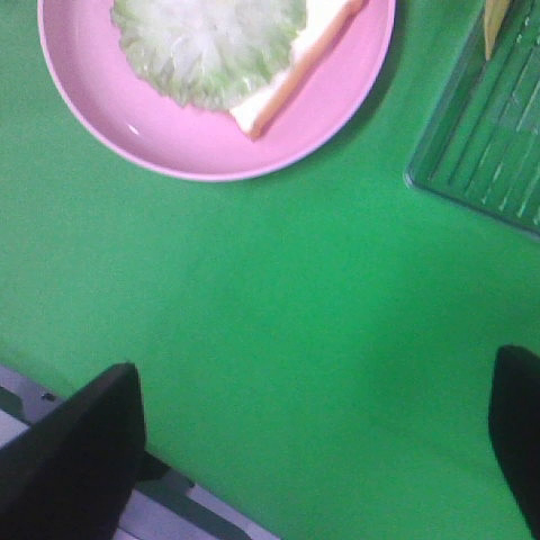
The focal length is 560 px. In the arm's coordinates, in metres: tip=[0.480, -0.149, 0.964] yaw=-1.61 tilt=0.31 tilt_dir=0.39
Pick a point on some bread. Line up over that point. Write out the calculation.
Bread: at (330, 16)
Where the gripper would land: (345, 270)
Gap right in the picture ≈ -0.012 m
Gap up in the picture ≈ 0.148 m
Picture right, in the arm's axes = (cos(yaw), sin(yaw)) = (cos(-1.61), sin(-1.61)) = (-0.039, -0.999)
Picture up, in the arm's axes = (-sin(yaw), cos(yaw)) = (0.999, -0.039)
Move = gap right × picture right + gap up × picture up = -0.012 × (-0.039, -0.999) + 0.148 × (0.999, -0.039) = (0.148, 0.006) m
Goal = tip + move = (0.480, -0.149) + (0.148, 0.006) = (0.628, -0.143) m
Length of the move = √(0.148² + 0.006²) = 0.148 m
Lined up before moving (within 0.02 m)? 0.148 ≥ 0.02, so no
